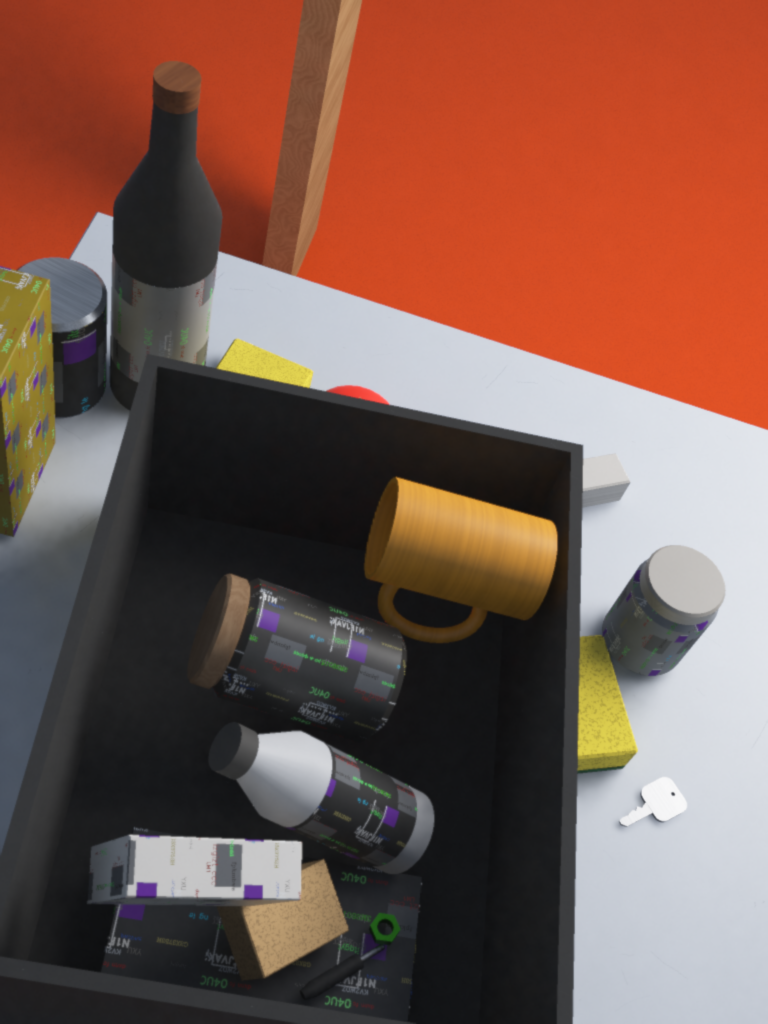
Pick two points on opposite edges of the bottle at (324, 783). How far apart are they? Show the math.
Actual span ≈ 5.2 cm
Edge pixels: (300, 833), (340, 752)
Span in pixels = √((340 - 300)² + (833 - 752)²) = 90 px
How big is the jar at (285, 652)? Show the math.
Actual span ≈ 13.5 cm
Edge pixels: (199, 624), (399, 691)
Span in pixels = √((399 - 199)² + (691 - 624)²) = 211 px
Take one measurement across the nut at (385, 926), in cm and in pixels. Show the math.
Actual span ≈ 2.0 cm
Edge pixels: (374, 942), (393, 916)
Span in pixels = √((393 - 374)² + (942 - 916)²) = 32 px
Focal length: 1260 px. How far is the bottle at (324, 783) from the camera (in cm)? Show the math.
Distance = focal length · actual span / span in pixels = 1260 · 5.2 / 90 = 72.8 cm
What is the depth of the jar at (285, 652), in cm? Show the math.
Distance = focal length · actual span / span in pixels = 1260 · 13.5 / 211 = 80.6 cm
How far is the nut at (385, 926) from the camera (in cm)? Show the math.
Distance = focal length · actual span / span in pixels = 1260 · 2.0 / 32 = 78.8 cm
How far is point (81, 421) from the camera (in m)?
1.002
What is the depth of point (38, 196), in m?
2.441
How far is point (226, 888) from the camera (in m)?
0.637
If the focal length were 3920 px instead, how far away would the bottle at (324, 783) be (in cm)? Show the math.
Distance = focal length · actual span / span in pixels = 3920 · 5.2 / 90 = 226.5 cm
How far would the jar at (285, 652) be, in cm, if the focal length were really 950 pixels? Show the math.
Distance = focal length · actual span / span in pixels = 950 · 13.5 / 211 = 60.8 cm
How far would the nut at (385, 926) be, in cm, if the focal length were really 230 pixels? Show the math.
Distance = focal length · actual span / span in pixels = 230 · 2.0 / 32 = 14.4 cm
